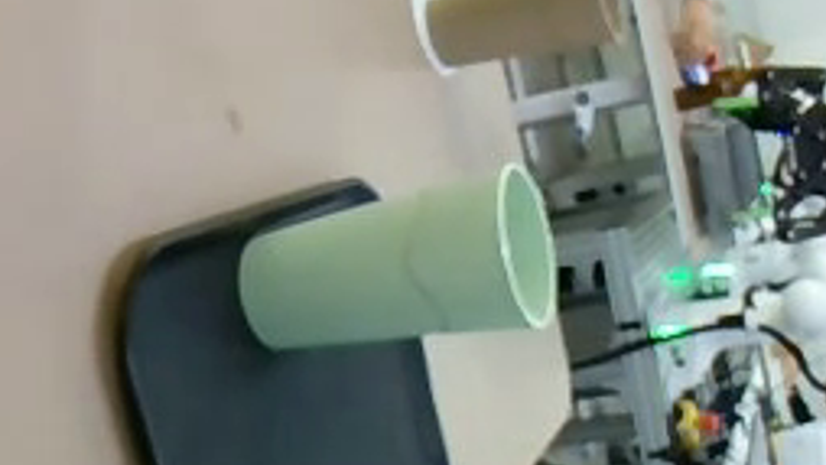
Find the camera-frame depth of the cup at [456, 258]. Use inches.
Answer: 23.0 inches
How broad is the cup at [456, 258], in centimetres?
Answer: 7.0 centimetres
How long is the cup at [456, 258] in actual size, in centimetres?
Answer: 17.2 centimetres
